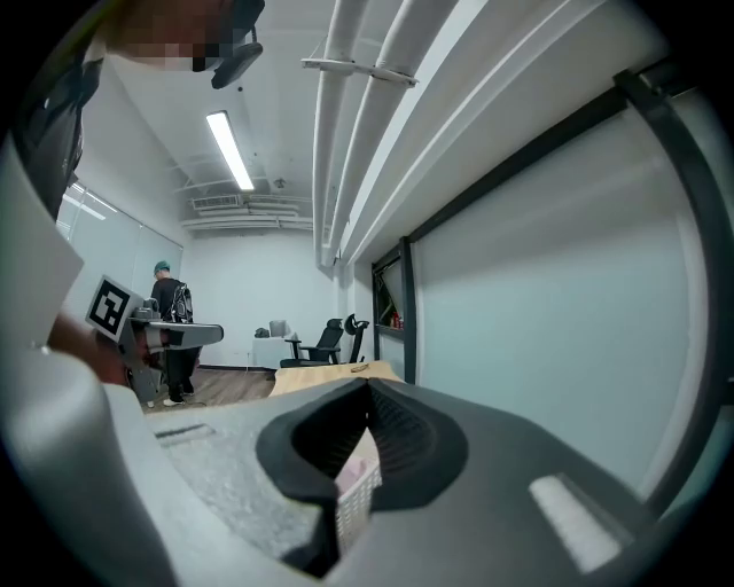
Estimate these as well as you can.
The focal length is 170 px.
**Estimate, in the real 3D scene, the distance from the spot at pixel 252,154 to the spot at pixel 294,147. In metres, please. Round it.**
0.66 m.

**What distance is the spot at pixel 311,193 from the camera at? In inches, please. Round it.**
117 in.

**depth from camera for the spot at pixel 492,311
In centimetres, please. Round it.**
79 cm.

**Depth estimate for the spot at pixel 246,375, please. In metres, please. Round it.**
2.64 m.

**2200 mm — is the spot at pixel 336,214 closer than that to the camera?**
Yes.

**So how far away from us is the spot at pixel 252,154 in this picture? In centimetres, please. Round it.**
189 cm.

